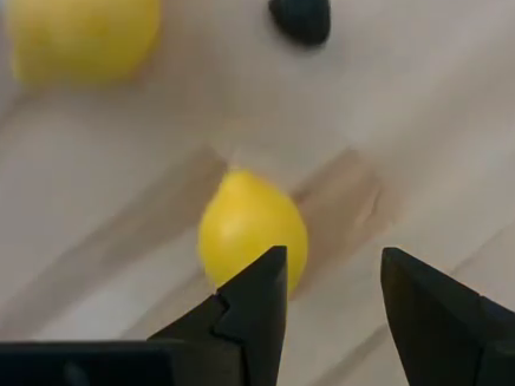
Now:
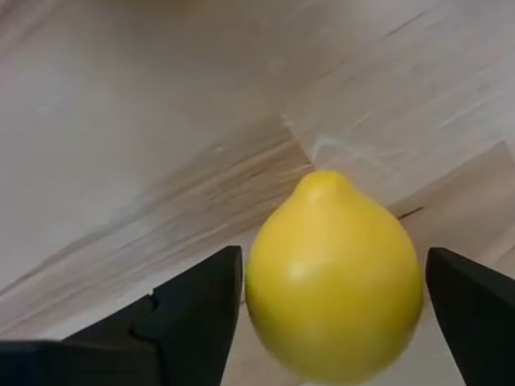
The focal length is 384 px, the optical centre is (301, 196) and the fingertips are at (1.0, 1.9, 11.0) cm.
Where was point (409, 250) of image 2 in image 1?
[298, 219]
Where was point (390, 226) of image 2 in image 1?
[285, 202]
